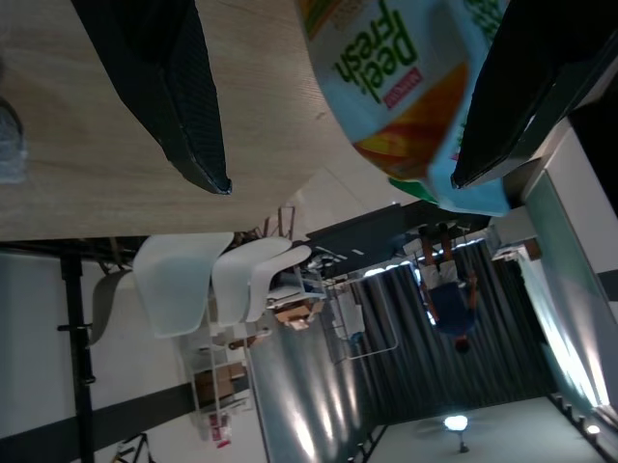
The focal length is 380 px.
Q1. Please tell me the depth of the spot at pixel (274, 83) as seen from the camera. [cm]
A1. 33.4 cm

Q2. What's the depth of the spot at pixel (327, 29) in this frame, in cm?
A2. 17.7 cm

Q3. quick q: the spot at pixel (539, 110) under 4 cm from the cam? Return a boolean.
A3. false

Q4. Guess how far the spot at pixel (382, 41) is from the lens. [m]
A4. 0.157 m

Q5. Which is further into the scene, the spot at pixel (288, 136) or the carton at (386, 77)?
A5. the spot at pixel (288, 136)

